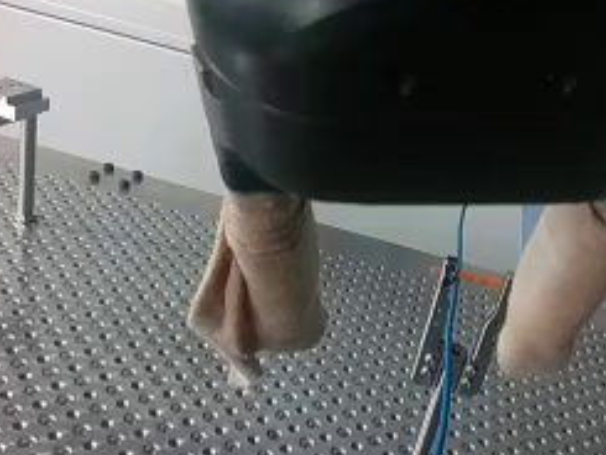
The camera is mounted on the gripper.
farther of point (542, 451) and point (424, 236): point (424, 236)
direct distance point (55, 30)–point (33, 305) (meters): 0.775
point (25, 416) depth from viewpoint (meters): 0.429
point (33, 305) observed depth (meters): 0.535
